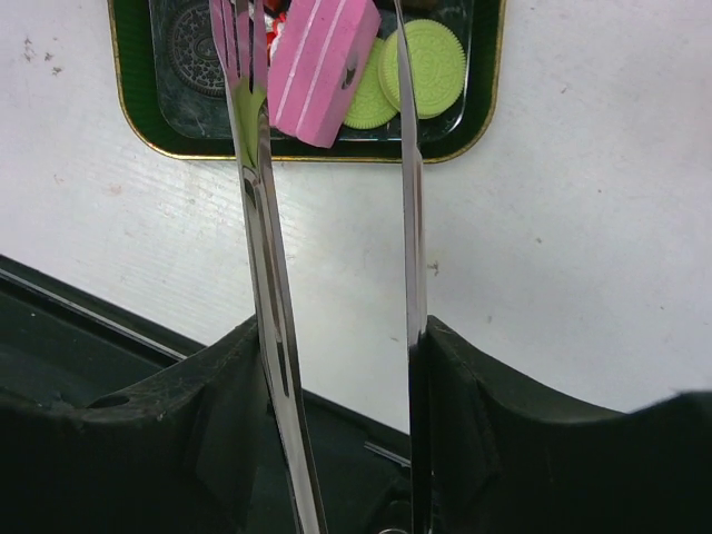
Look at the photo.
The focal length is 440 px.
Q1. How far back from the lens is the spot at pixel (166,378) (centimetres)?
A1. 8.6 cm

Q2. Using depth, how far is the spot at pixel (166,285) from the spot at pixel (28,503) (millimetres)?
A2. 237 mm

